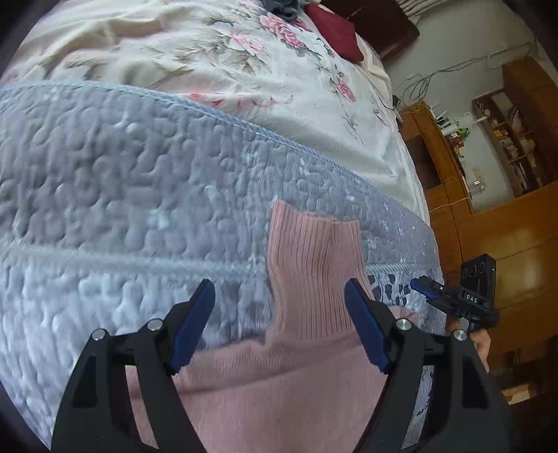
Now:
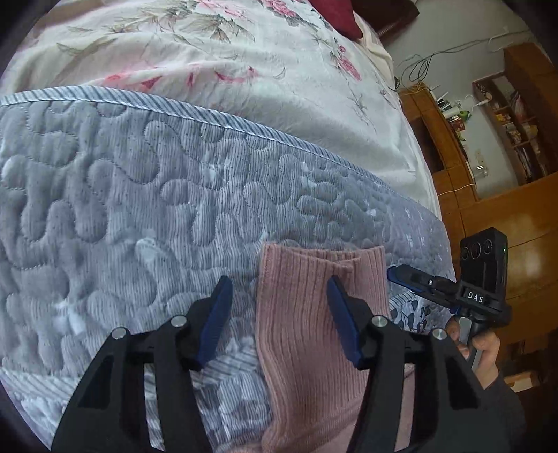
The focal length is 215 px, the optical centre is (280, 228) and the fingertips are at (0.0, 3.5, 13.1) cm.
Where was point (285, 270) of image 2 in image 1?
[287, 218]
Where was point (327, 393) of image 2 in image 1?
[314, 317]
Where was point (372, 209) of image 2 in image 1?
[352, 196]
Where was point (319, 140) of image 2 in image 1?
[313, 146]
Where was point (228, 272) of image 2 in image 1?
[254, 214]
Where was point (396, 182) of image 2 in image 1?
[378, 183]
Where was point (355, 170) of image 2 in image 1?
[339, 168]
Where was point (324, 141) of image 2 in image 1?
[316, 147]
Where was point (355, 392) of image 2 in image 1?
[338, 327]
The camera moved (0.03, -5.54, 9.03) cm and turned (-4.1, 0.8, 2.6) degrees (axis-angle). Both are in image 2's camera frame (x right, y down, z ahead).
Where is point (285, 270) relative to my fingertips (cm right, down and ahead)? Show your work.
Match in image 1: (287, 218)
Lens distortion: small
With the camera's turn undone = (287, 218) rotated by (4.1, -0.8, -2.6) degrees = (283, 202)
Disparity in y = 202 − 270 = -68 px
Pixels from centre = 202 − 228 = -26 px
Depth = (focal length × move down − pixels from centre × move ahead) / disparity = (215 × (-5.54) − (-26) × 9.03) / (-68) = (-1191.1 − (-234.78)) / (-68) = -956.32 / (-68) = 14.1 cm
Right of the camera = (x − centre x) × depth / focal length = (285 − 280) × 14.1 / 215 = 0.3 cm
Down from the camera = (y − centre y) × depth / focal length = (270 − 228) × 14.1 / 215 = 2.8 cm
From the fingertips = (right, down, depth) − fingertips = (0.3, 2.8, 14.1) − (0.0, 3.5, 13.1) = (0.3, -0.7, 1.0) cm
Between the fingers? maybe
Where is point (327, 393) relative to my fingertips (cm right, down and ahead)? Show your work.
Match in image 1: (314, 317)
Lens distortion: too large to triangulate
Estimated depth ≈ 13.4 cm
Right of the camera ≈ 3.8 cm
Down from the camera ≈ 13.4 cm
From the fingertips = (right, down, depth) − fingertips = (3.8, 13.4, 13.4) − (0.0, 3.5, 13.1) = (3.8, 9.9, 0.3) cm
Between the fingers? no
